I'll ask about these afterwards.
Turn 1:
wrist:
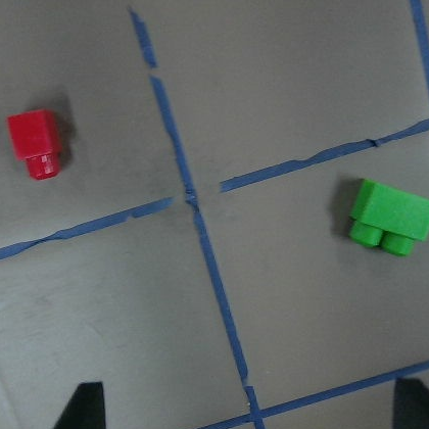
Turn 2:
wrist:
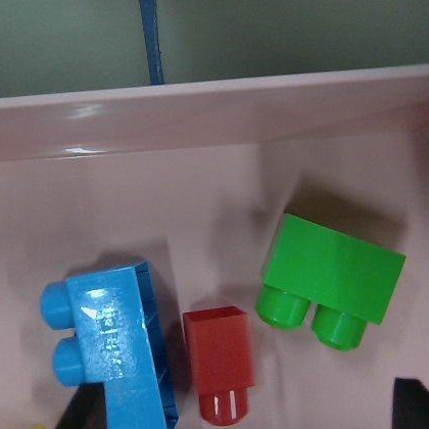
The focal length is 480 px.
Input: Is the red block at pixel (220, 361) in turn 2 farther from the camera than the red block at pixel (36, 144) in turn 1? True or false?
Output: false
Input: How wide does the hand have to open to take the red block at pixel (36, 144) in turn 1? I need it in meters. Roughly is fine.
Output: 0.04 metres
